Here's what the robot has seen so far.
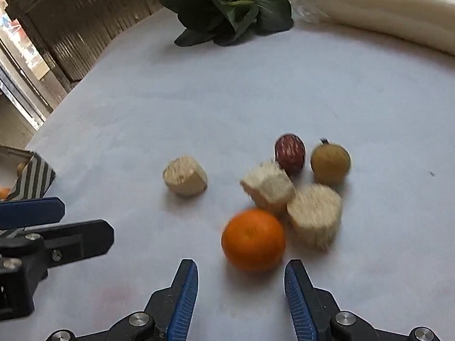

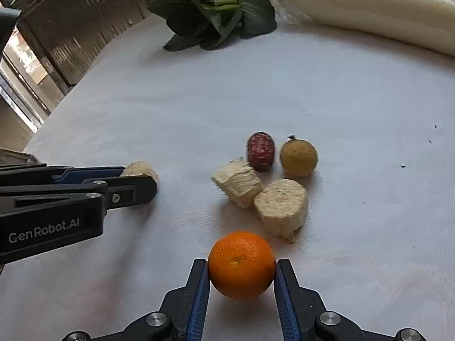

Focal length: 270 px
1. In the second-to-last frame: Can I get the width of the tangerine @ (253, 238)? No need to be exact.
Around 0.03 m, I'd say.
